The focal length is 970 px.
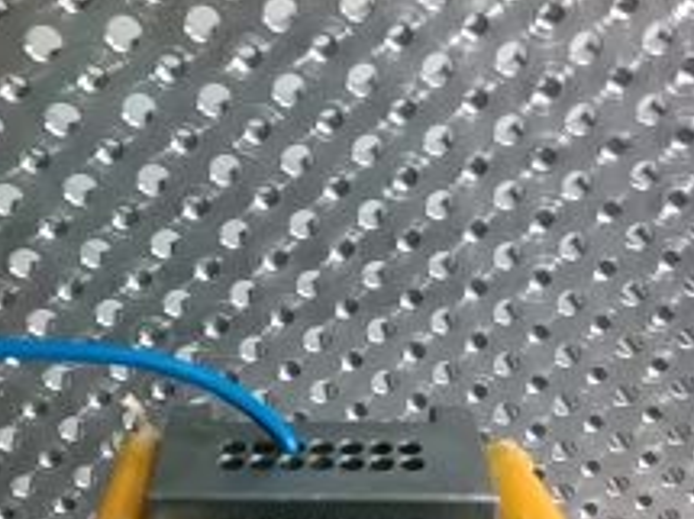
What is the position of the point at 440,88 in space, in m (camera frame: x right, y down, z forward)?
(0.025, -0.046, 0.267)

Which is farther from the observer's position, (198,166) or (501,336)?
(501,336)

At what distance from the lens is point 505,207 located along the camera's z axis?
287 millimetres

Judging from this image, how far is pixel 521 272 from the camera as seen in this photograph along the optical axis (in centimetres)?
29.7

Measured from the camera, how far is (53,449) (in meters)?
0.305

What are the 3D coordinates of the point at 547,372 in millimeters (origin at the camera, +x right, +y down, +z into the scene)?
(65, 37, 317)

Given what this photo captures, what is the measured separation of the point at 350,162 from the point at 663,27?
9.1cm

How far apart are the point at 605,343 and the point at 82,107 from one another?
17.7 centimetres

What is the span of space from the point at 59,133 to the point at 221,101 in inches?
1.72

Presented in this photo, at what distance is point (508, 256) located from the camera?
0.975ft

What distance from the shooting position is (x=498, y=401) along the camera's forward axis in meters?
0.320

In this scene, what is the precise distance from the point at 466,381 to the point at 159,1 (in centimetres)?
15.1

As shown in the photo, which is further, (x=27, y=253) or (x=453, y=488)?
(x=27, y=253)

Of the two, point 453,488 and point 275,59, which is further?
point 275,59

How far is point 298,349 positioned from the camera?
29.9 centimetres

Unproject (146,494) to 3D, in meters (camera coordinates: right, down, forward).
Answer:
(-0.025, 0.029, 0.118)

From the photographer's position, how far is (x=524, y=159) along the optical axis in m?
0.281

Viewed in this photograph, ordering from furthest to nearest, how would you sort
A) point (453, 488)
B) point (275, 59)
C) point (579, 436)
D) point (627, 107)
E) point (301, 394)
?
point (579, 436) → point (301, 394) → point (627, 107) → point (275, 59) → point (453, 488)

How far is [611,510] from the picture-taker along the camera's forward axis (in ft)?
1.149

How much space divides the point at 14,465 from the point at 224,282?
0.310 ft

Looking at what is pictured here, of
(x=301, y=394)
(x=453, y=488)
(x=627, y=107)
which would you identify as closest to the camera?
(x=453, y=488)

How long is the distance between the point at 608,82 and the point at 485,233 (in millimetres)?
54

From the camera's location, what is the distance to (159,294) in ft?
0.932
